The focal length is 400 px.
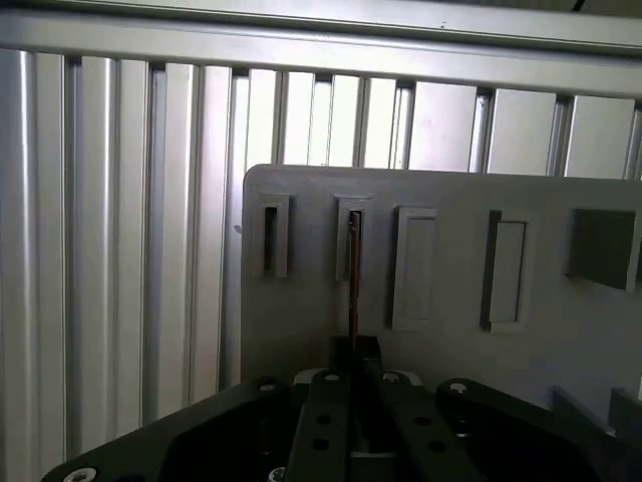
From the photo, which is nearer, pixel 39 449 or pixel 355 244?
pixel 355 244

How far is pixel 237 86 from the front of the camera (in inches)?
7.53

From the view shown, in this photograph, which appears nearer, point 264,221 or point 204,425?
point 204,425

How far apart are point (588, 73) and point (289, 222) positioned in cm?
16.3

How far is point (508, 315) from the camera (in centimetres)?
19.0

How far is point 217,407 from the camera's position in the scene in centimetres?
9.9

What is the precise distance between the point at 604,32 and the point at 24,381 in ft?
1.113

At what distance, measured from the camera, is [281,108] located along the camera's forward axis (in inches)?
7.55

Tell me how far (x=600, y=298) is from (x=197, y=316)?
0.205m

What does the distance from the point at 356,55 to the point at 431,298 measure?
0.123 metres

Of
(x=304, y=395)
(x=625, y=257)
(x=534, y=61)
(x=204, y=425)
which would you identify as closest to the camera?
(x=204, y=425)

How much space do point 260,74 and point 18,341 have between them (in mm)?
183

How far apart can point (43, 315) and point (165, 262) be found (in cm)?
6.9

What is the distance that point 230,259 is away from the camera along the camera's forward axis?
0.655ft

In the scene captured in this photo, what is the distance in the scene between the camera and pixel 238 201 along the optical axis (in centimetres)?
19.6

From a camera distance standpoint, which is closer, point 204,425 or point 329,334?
point 204,425

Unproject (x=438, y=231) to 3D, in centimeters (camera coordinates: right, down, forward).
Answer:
(5.6, -0.7, 19.0)

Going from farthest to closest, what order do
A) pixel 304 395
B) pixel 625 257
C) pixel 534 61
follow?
pixel 534 61
pixel 625 257
pixel 304 395

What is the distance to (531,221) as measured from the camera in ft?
0.603

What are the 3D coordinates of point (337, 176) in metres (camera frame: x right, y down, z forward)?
(0.007, -0.032, 0.186)

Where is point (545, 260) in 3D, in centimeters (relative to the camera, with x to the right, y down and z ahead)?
(11.0, 0.8, 19.4)

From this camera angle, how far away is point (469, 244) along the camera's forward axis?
0.191 m

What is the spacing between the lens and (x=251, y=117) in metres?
0.191
